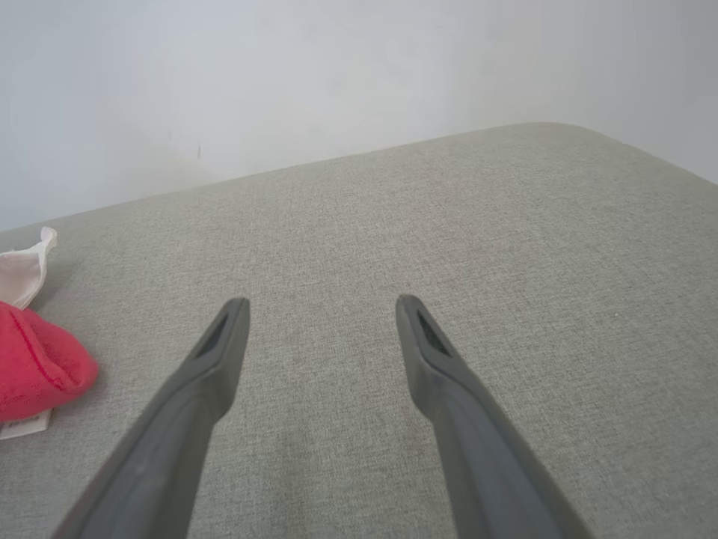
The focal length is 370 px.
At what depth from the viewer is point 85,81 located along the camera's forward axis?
0.48m

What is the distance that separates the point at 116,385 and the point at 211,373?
146 millimetres

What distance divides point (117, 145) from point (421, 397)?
2.019 ft

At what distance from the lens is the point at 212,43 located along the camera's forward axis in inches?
19.16

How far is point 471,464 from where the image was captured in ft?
0.20

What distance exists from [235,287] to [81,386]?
0.10 m

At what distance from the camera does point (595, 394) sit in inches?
6.25

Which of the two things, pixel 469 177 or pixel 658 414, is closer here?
pixel 658 414

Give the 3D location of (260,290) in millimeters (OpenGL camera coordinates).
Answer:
(-62, -13, -228)

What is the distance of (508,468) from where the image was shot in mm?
59

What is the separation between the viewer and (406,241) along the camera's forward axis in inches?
9.97

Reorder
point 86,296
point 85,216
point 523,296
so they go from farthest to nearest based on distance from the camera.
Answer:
point 85,216 > point 86,296 > point 523,296

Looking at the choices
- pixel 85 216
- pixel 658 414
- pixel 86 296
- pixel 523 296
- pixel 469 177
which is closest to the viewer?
pixel 658 414

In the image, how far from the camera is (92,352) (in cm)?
20.0

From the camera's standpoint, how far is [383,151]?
1.377 feet

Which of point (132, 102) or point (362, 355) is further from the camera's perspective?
point (132, 102)

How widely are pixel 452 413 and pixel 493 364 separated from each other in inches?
4.38

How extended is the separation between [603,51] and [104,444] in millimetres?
742

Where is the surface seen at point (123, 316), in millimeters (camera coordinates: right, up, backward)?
(-150, -29, -221)

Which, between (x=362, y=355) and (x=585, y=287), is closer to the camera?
(x=362, y=355)

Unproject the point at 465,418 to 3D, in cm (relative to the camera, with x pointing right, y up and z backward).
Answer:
(2.1, -2.9, -7.0)

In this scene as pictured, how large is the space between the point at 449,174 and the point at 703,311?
8.13 inches

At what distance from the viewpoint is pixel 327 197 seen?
12.82 inches
